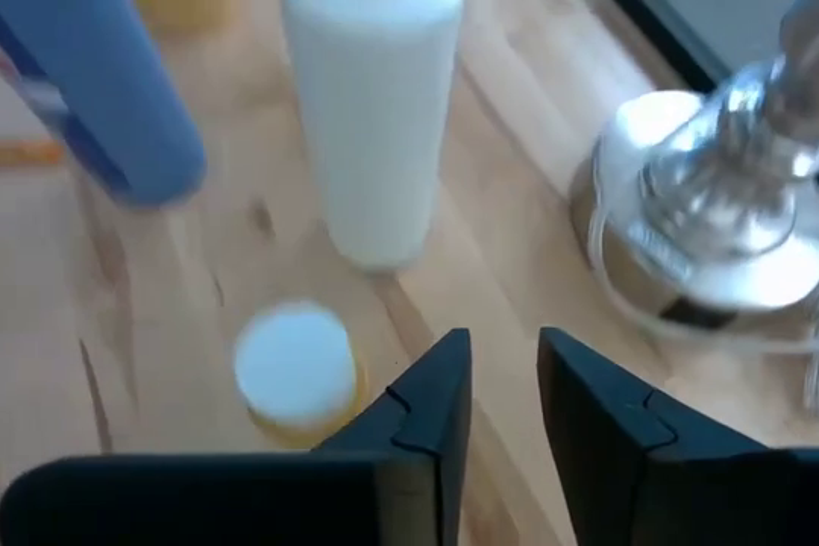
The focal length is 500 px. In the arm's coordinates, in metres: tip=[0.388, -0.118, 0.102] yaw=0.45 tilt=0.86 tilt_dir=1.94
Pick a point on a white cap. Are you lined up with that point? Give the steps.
White cap: pixel (293, 351)
Spot straight below the gripper: (468, 440)
Offset right in the image: about -0.051 m
Offset up in the image: about 0.002 m
Image right, in the arm's axes = (cos(yaw), sin(yaw)) = (cos(0.45), sin(0.45)) = (0.900, 0.435)
Image up, in the arm's axes = (-sin(yaw), cos(yaw)) = (-0.435, 0.900)
Move = offset right * image right + offset up * image up = -0.051 * (0.900, 0.435) + 0.002 * (-0.435, 0.900) = (-0.047, -0.020) m
New position = tip + move = (0.388, -0.118) + (-0.047, -0.020) = (0.341, -0.138) m
Length of the move = sqrt((-0.047)^2 + (-0.020)^2) = 0.051 m
Lined up (within 0.02 m)? 0.051 >= 0.02, so no
